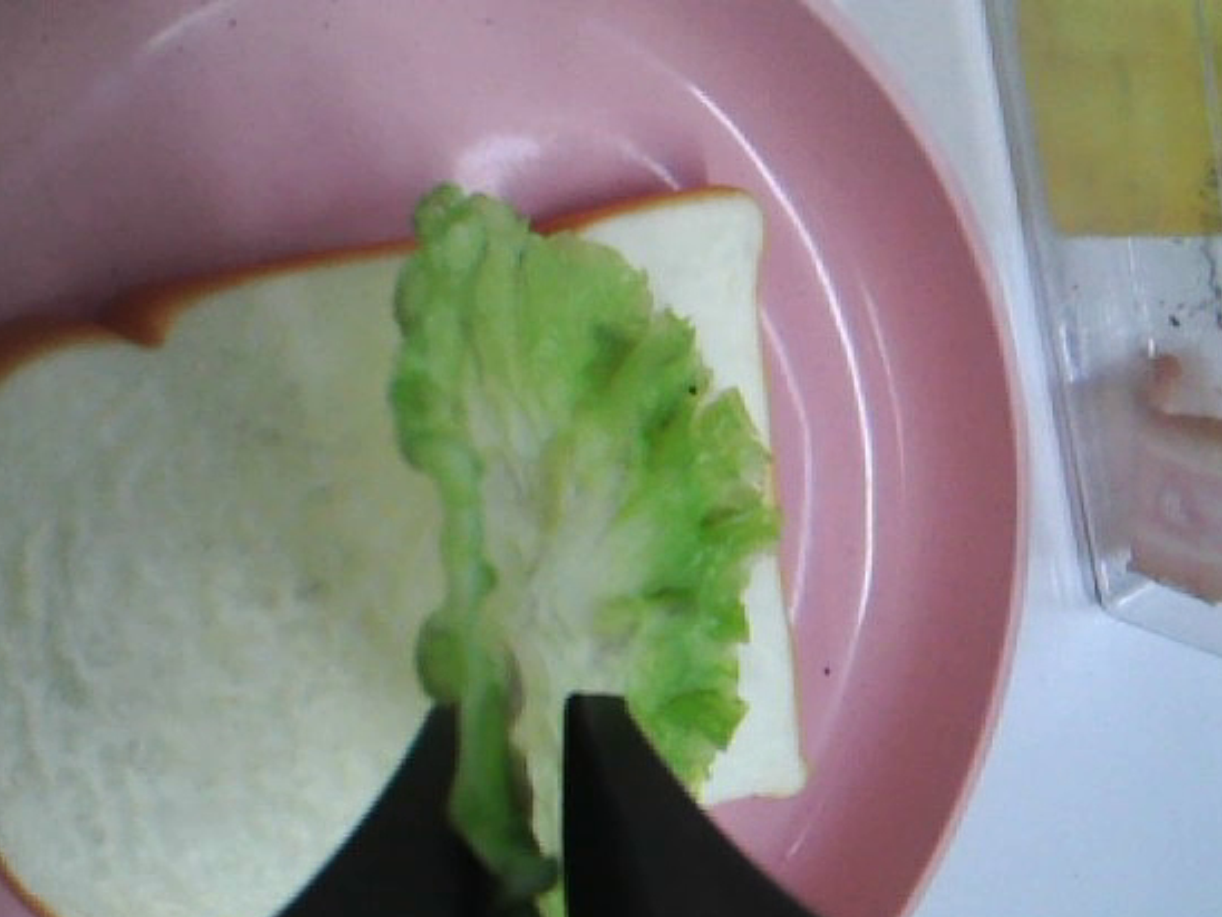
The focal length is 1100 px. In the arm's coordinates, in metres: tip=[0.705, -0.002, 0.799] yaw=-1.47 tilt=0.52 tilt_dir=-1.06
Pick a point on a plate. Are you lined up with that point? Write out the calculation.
Plate: at (18, 157)
Where the gripper would land: (387, 672)
Offset right in the picture ≈ -0.041 m
Offset up in the picture ≈ 0.069 m
Picture right, in the arm's axes = (cos(yaw), sin(yaw)) = (cos(-1.47), sin(-1.47)) = (0.101, -0.995)
Picture up, in the arm's axes = (-sin(yaw), cos(yaw)) = (0.995, 0.101)
Move = offset right · picture right + offset up · picture up = -0.041 · (0.101, -0.995) + 0.069 · (0.995, 0.101) = (0.065, 0.048) m
Goal = tip + move = (0.705, -0.002) + (0.065, 0.048) = (0.770, 0.046) m
Distance to move = √(0.065² + 0.048²) = 0.081 m
Lined up (within 0.02 m)? 0.081 ≥ 0.02, so no
